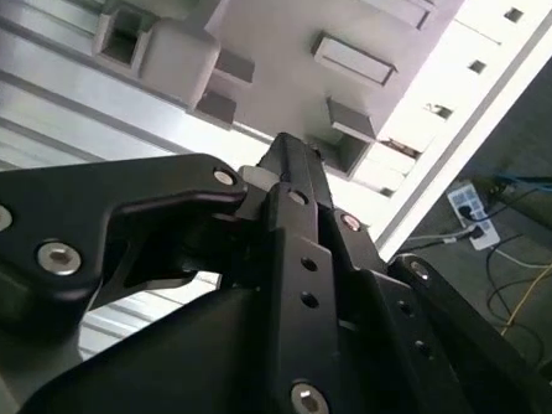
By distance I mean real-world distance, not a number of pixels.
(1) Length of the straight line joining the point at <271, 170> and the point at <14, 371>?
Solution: 0.096 metres
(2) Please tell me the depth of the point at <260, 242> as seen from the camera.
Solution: 0.105 metres
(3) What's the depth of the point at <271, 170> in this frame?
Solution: 0.149 metres
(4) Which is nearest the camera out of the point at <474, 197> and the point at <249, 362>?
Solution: the point at <249, 362>
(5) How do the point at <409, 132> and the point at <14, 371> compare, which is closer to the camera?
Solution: the point at <14, 371>
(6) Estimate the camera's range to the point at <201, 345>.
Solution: 0.074 metres
